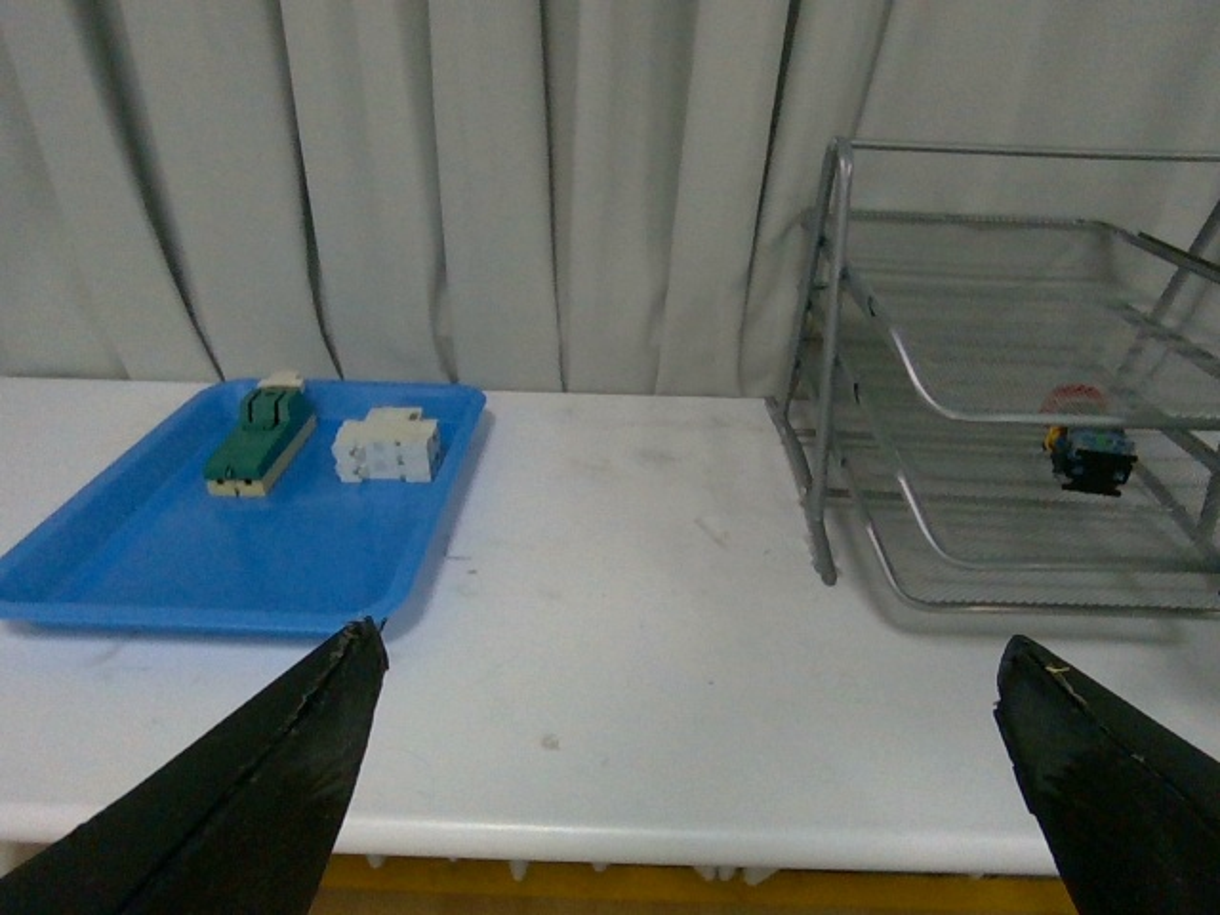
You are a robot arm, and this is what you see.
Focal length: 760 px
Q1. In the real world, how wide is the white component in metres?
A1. 0.080 m

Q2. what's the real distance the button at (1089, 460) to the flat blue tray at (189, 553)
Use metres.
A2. 0.630 m

